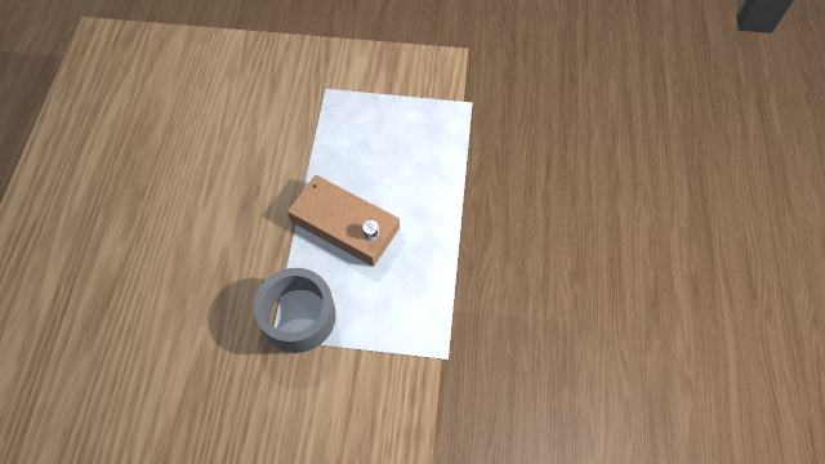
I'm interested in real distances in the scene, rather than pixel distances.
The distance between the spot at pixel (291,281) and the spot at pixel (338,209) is 121 mm.
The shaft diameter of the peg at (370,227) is 21 mm.
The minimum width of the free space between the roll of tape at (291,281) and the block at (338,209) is 62 mm.
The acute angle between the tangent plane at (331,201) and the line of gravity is 90 deg.
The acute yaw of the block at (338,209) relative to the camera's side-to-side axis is 30 deg.
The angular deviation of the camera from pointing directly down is 27 deg.
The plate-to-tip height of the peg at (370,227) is 20 mm.
